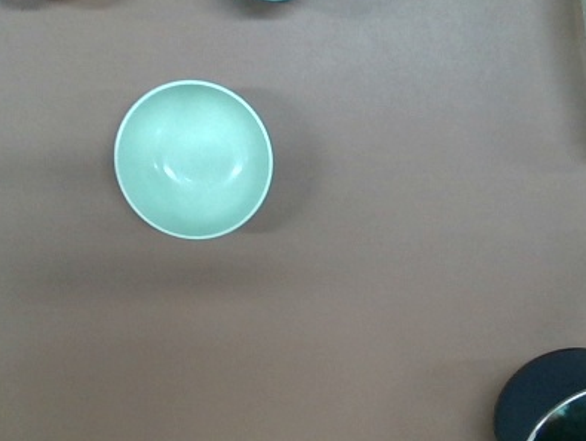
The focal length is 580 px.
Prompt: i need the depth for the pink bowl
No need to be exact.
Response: The camera can't see the pink bowl from here.

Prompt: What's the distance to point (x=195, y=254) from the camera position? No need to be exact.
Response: 57cm.

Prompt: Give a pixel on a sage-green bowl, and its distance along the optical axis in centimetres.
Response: (x=193, y=161), 53cm

